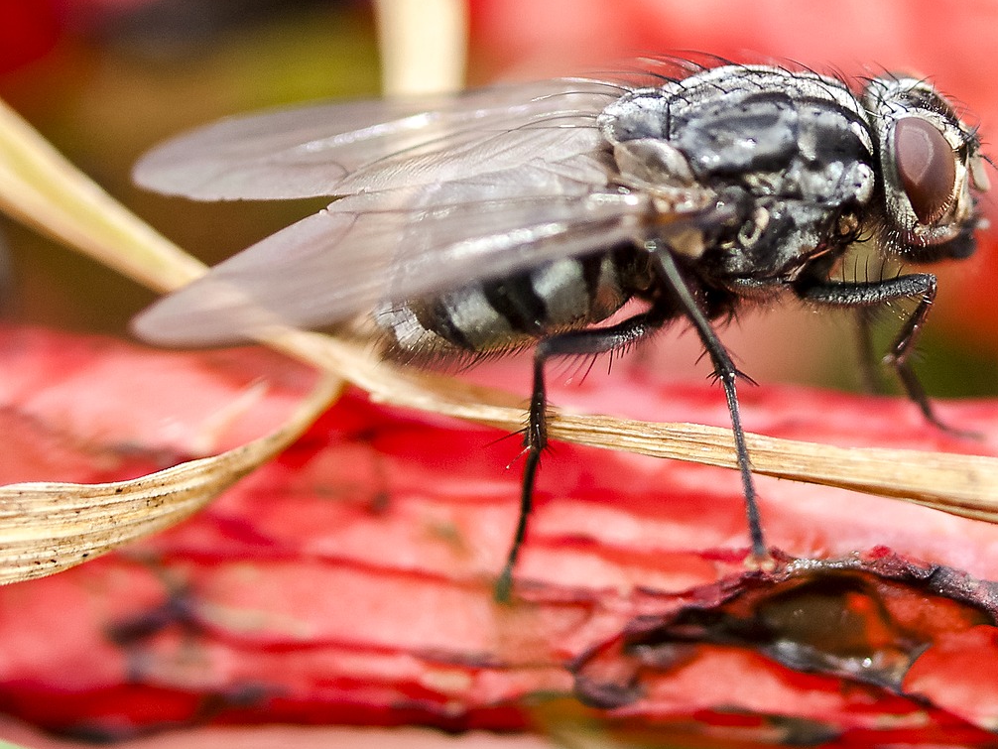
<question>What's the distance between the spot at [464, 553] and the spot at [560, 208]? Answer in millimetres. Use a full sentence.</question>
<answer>The spot at [560, 208] lies at a distance from the spot at [464, 553] of about 4 millimetres.</answer>
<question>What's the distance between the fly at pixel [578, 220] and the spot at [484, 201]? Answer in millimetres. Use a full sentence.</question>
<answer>The spot at [484, 201] lies at a distance from the fly at pixel [578, 220] of about 1 millimetre.</answer>
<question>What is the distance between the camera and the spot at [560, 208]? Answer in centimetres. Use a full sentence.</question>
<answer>The spot at [560, 208] sits 2.4 centimetres from the camera.</answer>
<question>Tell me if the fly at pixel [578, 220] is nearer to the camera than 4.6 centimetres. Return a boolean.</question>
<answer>True</answer>
